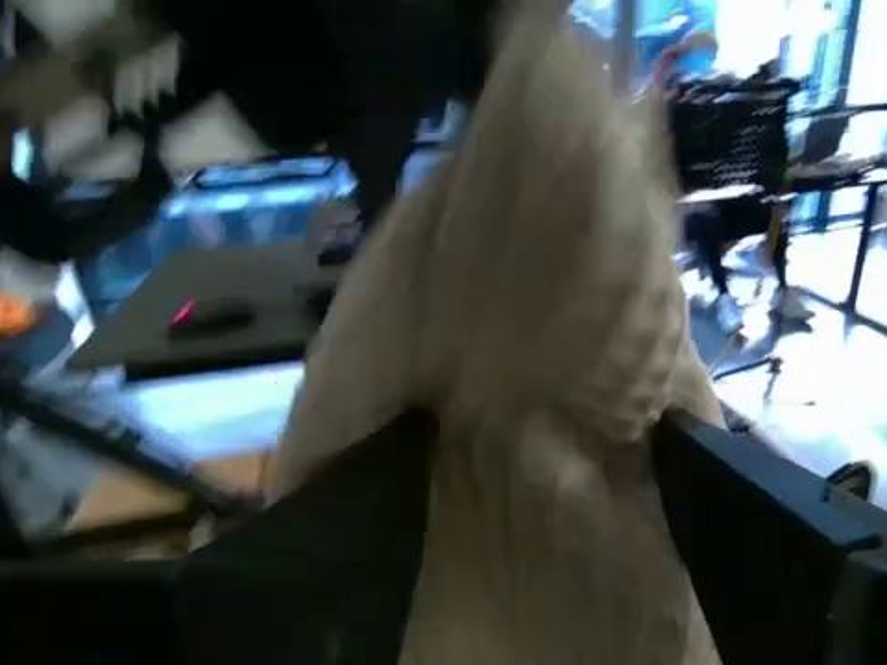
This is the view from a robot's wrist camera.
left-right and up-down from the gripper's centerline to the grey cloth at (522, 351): Left by 0.7 centimeters, up by 2.0 centimeters.
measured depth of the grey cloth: 9.5 centimeters.
